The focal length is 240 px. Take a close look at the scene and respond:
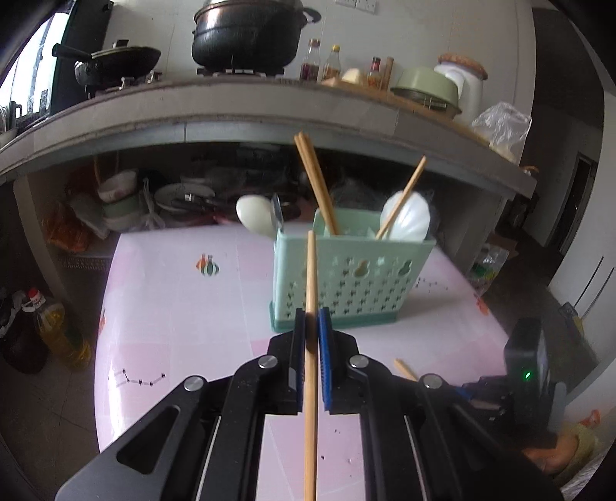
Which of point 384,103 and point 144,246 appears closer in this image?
point 384,103

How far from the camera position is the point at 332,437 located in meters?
0.187

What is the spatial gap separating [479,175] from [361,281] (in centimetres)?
49.6

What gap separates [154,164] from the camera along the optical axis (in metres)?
0.744

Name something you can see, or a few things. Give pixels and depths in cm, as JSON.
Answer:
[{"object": "green caddy", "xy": [347, 278], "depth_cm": 25.2}, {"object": "chopstick", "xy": [310, 405], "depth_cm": 9.9}]

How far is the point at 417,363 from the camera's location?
271 mm

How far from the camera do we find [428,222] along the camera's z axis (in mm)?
235

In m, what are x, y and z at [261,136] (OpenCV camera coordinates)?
(-0.083, -0.217, 0.373)

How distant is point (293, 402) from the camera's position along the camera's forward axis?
0.066 meters

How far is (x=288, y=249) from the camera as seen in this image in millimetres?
214

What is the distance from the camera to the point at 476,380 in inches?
9.60

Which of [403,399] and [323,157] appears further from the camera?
[323,157]

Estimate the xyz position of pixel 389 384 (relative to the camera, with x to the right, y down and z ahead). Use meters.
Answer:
(0.026, 0.041, 0.066)

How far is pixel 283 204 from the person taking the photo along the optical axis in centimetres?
69.6

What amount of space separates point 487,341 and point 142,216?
2.868 ft

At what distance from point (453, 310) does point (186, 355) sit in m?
0.422

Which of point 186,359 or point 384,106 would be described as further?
point 384,106

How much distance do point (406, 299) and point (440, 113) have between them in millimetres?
381
